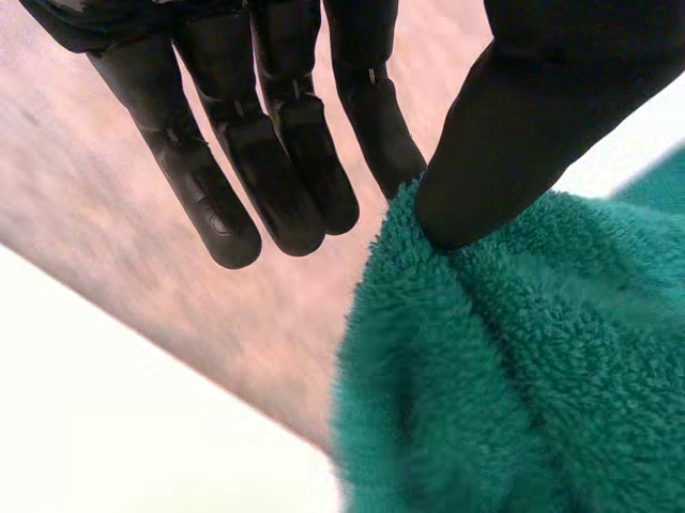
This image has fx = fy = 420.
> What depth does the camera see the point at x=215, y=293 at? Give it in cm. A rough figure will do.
46 cm.
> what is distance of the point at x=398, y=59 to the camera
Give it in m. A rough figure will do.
0.47 m.
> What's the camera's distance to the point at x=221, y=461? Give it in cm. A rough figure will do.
44 cm.
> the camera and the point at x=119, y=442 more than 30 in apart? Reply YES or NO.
NO.
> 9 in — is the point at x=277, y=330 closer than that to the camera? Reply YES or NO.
NO.
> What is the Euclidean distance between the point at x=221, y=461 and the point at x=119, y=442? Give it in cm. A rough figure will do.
11 cm.
